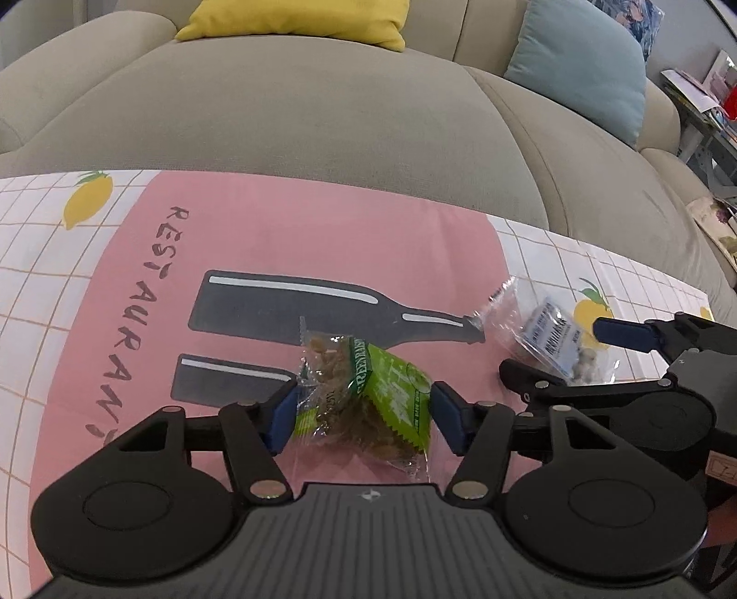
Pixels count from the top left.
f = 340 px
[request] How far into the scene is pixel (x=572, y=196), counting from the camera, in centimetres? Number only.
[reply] 38.8
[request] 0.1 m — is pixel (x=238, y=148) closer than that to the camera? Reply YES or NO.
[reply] NO
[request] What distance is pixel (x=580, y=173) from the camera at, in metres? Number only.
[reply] 0.424
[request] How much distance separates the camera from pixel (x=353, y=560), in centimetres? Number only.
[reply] 4.3
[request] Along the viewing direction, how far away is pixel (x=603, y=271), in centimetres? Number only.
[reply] 29.6
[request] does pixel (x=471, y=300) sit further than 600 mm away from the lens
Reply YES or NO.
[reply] NO
